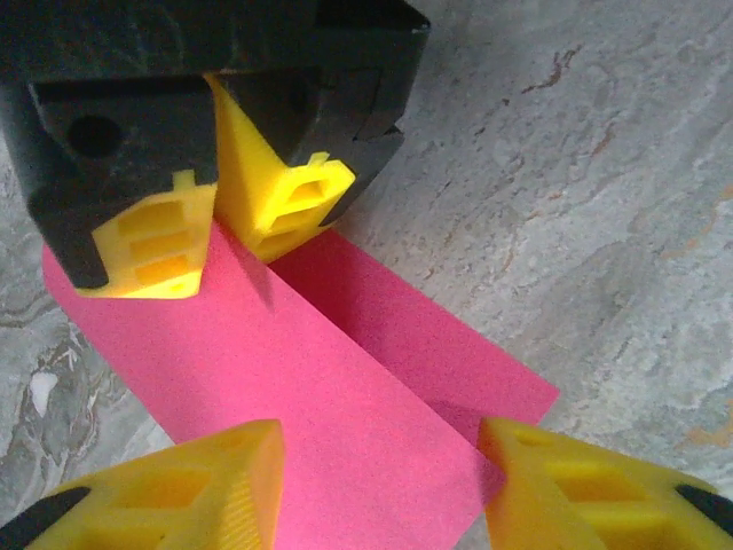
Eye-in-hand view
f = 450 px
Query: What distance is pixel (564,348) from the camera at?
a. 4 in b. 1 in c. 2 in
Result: a.
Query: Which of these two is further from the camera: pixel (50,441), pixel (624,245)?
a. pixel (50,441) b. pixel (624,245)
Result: a.
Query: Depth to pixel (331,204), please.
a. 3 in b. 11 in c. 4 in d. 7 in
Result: c.
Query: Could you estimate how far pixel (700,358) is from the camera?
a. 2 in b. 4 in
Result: b.
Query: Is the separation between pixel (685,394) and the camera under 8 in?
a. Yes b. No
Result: a.
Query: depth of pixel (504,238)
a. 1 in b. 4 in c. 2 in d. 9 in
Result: b.
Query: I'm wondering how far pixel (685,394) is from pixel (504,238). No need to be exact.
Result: 2 in
